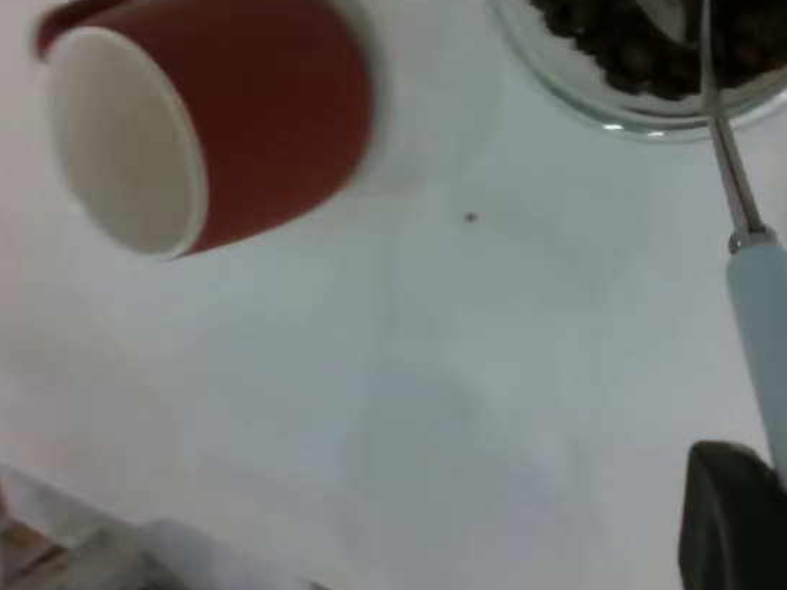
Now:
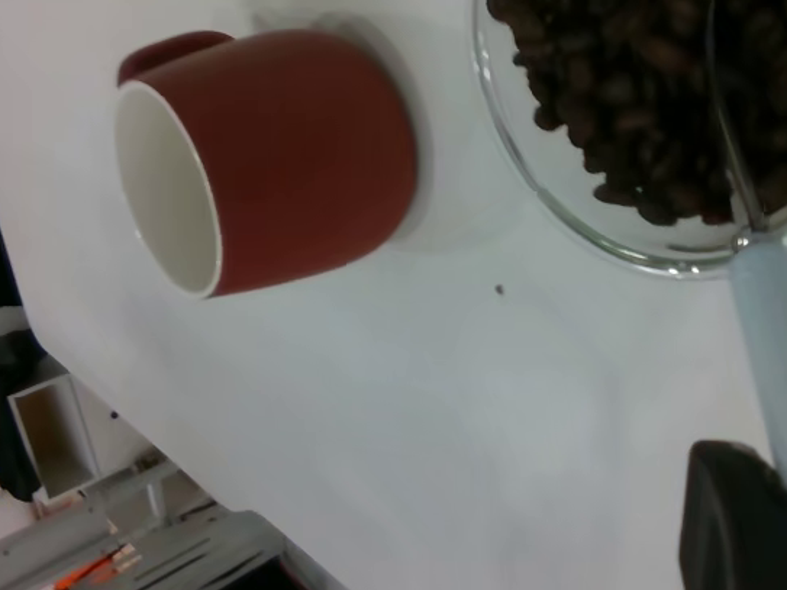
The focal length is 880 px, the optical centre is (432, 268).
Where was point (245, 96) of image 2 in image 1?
[213, 32]
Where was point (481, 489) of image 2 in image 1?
[454, 425]
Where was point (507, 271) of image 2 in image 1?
[479, 196]
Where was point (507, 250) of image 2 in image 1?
[481, 175]
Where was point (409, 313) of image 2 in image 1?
[365, 262]
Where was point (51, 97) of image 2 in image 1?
out of view
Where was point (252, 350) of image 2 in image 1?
[166, 338]
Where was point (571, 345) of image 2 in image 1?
[554, 258]
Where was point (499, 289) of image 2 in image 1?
[470, 216]
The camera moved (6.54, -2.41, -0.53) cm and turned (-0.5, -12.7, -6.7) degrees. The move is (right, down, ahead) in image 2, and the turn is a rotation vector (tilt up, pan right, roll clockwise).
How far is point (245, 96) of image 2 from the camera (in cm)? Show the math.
Match in image 1: (213, 32)
Lens distortion: small
Without the rotation = (213, 32) rotated by (0.5, 12.7, 6.7) degrees = (440, 18)
Disparity in x = 440 - 245 = 195 px
Pixels from centre = 440 - 432 = 8 px
Depth = (focal length · move right - pixels from centre · move ahead) / disparity = (880 · 6.54 - 8 · (-0.53)) / 195 = (5755.2 - (-4.24)) / 195 = 5759.44 / 195 = 29.5 cm
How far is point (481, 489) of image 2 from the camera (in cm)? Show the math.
Match in image 1: (454, 425)
Lens distortion: small
Without the rotation = (454, 425) rotated by (0.5, 12.7, 6.7) degrees = (634, 435)
Disparity in x = 634 - 481 = 153 px
Pixels from centre = 634 - 432 = 202 px
Depth = (focal length · move right - pixels from centre · move ahead) / disparity = (880 · 6.54 - 202 · (-0.53)) / 153 = (5755.2 - (-107.06)) / 153 = 5862.26 / 153 = 38.3 cm
